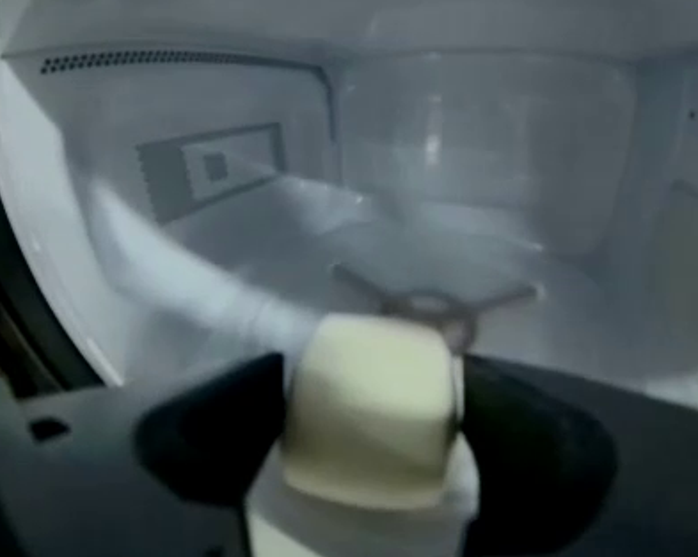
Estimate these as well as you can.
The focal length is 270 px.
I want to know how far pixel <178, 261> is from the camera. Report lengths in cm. approximately 16.7 cm
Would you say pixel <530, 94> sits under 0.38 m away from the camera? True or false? true
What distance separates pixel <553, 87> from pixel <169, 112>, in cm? approximately 29.5 cm
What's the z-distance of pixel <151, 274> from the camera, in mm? approximately 151 mm
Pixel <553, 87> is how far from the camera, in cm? approximately 15.2 cm
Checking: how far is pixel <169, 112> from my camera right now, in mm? approximately 131 mm
